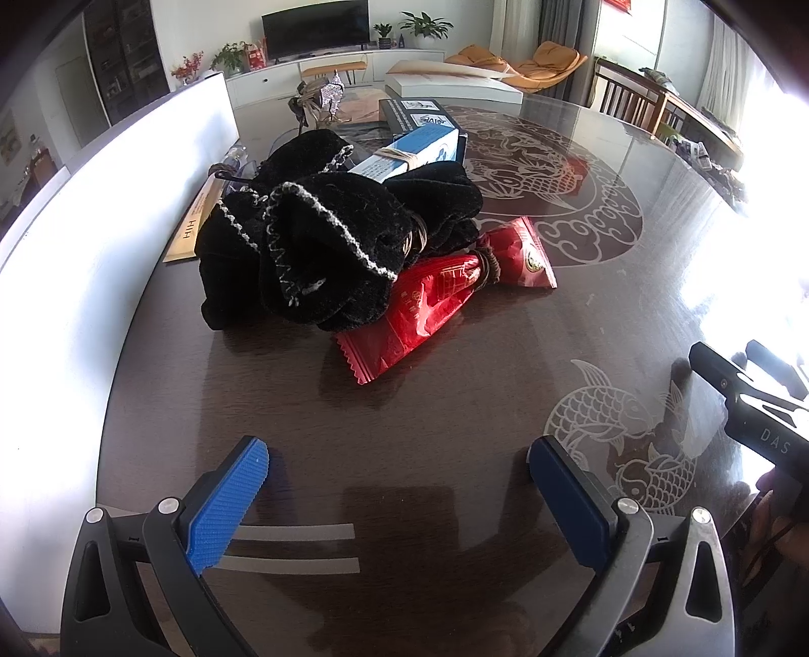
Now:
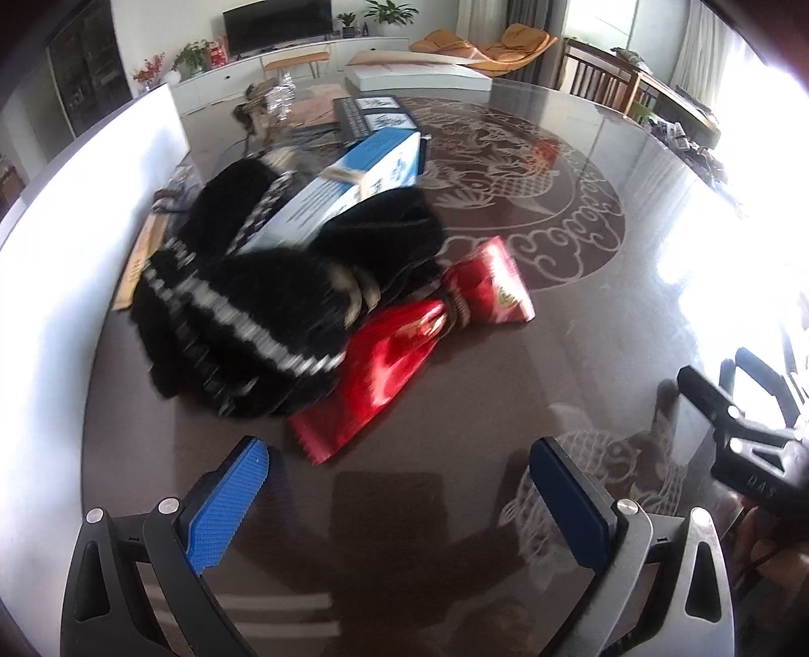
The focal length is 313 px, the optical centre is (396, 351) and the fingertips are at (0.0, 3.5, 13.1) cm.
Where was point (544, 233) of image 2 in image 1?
[567, 223]
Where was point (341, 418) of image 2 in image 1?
[386, 344]
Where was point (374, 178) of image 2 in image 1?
[421, 160]
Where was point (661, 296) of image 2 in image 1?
[674, 286]
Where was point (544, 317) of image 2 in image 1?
[565, 289]
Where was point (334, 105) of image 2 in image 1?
[380, 105]
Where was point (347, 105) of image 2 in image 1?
[393, 105]
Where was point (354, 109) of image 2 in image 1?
[399, 108]
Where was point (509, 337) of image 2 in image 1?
[534, 301]
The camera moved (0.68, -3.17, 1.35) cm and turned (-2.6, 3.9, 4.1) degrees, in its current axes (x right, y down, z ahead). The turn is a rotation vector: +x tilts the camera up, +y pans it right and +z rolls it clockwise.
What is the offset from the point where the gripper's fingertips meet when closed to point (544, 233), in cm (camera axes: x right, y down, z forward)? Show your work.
In image 1: (567, 223)
Lens distortion: too large to triangulate
Estimated depth ≈ 18.0 cm
Right of the camera ≈ 9.9 cm
Down from the camera ≈ -7.8 cm
From the fingertips = (right, down, depth) - fingertips = (9.9, -7.8, 18.0) - (0.0, 3.5, 13.1) = (9.9, -11.3, 4.9) cm
Between the fingers? no
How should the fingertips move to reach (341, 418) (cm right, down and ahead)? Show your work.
In image 1: (386, 344)
Lens distortion: small
With the camera's turn undone = (386, 344) rotated by (2.6, -3.9, -4.1) degrees = (364, 331)
Disparity in y = 331 - 418 = -87 px
Pixels from centre = 331 - 351 = -20 px
Depth = (focal length · move down - pixels from centre · move ahead) / disparity = (313 · (-3.17) - (-20) · 1.35) / (-87) = (-992.21 - (-27)) / (-87) = -965.21 / (-87) = 11.1 cm
Right of the camera = (x - centre x) · depth / focal length = (341 - 396) · 11.1 / 313 = -2.0 cm
Down from the camera = (y - centre y) · depth / focal length = (418 - 351) · 11.1 / 313 = 2.4 cm
From the fingertips = (right, down, depth) - fingertips = (-2.0, 2.4, 11.1) - (0.0, 3.5, 13.1) = (-2.0, -1.1, -2.0) cm
Between the fingers? maybe
